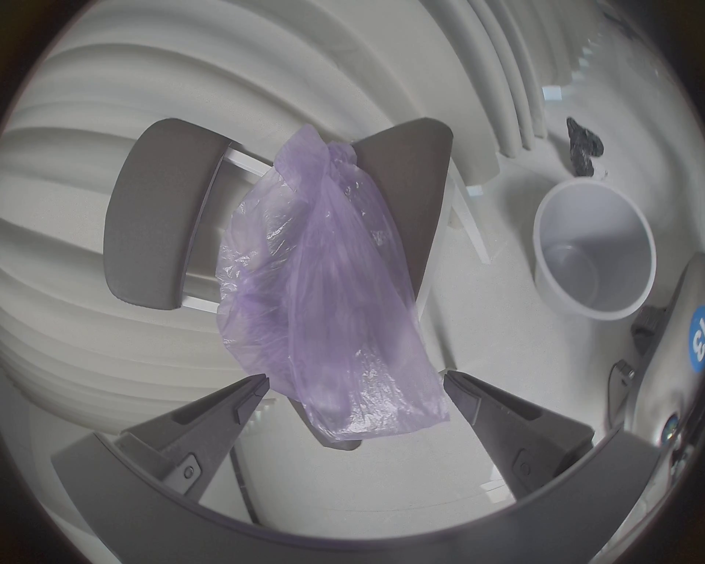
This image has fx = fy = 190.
Find the depth of the surface at (465, 158). Report lengths in centimeters.

Around 43 centimeters

What's the as-the-crow-flies distance from the surface at (434, 314) to the surface at (498, 259) (centimeters)?

Around 24 centimeters

Camera-to-surface at (436, 122) range (centimeters)?

Around 16 centimeters

how far the surface at (185, 255) from the surface at (271, 155)
Report lengths in centimeters.

Around 27 centimeters

The surface at (498, 259) is how far from the camera (centimeters)?

Around 44 centimeters

So how far away from us is the surface at (462, 356) in this picture (centimeters)?

Around 47 centimeters

What's the camera depth reading for the surface at (271, 155) (centimeters)?

Around 33 centimeters

